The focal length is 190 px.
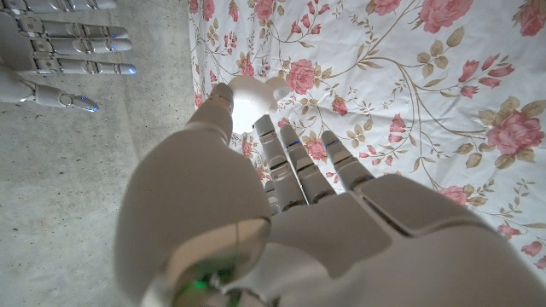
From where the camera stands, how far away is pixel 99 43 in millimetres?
274

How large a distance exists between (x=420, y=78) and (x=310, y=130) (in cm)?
24.1

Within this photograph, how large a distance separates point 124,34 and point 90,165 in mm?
609

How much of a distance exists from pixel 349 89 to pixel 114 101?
0.77m

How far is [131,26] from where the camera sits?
638 mm

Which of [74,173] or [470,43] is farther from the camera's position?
[74,173]

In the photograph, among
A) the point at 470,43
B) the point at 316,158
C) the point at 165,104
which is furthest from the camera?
the point at 165,104

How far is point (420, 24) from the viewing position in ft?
1.06

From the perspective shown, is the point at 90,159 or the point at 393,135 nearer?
the point at 393,135

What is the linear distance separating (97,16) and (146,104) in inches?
10.71

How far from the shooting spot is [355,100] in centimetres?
42.7

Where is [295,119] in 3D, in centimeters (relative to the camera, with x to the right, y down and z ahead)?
(7.6, -9.9, 53.6)

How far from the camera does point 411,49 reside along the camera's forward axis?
0.34m

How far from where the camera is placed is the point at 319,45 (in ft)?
1.44

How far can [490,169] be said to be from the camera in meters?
0.32

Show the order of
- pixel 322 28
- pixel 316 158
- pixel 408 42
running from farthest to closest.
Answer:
pixel 316 158 → pixel 322 28 → pixel 408 42

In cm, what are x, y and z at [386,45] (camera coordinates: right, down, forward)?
(22.3, -19.6, 36.2)

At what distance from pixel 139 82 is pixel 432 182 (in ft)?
3.04

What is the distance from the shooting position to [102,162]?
71.0 cm

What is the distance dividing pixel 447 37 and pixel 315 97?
0.25m

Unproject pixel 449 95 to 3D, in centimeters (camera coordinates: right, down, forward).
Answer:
(30.9, -9.9, 32.6)

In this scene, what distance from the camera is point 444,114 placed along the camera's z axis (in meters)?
0.34

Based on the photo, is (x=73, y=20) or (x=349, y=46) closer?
(x=349, y=46)
